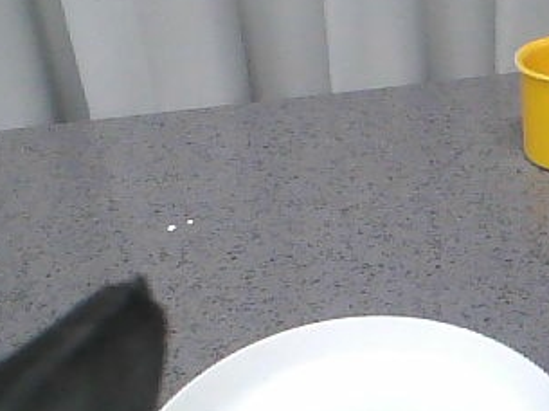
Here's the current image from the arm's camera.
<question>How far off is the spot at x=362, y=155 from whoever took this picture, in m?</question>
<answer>I'd say 0.618 meters.</answer>
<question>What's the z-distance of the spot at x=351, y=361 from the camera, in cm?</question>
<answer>Roughly 42.2 centimeters.</answer>
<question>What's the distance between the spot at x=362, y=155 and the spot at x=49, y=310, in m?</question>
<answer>About 0.233 meters, straight-line.</answer>
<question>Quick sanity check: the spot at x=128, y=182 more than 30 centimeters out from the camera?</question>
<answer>Yes.</answer>
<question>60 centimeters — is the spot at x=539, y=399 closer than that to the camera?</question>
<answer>Yes.</answer>
